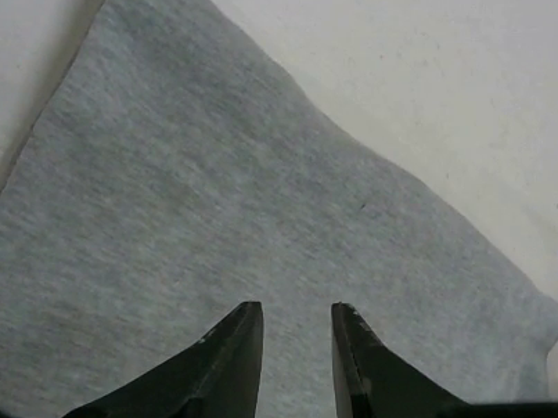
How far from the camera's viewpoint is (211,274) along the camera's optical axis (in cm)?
21.7

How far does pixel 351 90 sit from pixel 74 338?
178 mm

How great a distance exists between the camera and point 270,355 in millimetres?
220

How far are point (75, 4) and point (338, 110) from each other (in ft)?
0.421

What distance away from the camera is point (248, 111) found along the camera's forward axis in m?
0.230

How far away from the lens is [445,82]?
0.337 metres

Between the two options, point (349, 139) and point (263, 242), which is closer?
point (263, 242)

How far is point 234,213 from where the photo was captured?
0.734ft

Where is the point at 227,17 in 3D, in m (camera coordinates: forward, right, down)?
(0.224, -0.020, -0.076)

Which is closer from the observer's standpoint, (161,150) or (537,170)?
(161,150)

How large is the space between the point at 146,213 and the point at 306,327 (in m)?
0.083

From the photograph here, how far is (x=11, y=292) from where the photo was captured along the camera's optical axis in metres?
0.173

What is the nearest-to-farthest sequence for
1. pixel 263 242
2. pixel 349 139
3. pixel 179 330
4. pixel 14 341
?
pixel 14 341 → pixel 179 330 → pixel 263 242 → pixel 349 139

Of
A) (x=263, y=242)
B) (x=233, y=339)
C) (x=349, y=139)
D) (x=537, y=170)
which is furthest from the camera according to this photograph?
(x=537, y=170)

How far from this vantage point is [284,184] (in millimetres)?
234

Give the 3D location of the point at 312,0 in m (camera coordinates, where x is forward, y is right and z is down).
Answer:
(0.267, 0.016, -0.100)

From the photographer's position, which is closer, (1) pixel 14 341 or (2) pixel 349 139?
(1) pixel 14 341

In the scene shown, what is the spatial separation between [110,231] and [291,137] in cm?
8.8

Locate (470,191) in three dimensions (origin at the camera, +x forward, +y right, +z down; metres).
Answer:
(0.347, 0.125, -0.011)

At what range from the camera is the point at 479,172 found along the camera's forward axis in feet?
1.169

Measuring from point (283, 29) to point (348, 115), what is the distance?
0.053 metres

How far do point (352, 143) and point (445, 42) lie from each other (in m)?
0.125

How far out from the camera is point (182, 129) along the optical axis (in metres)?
0.216
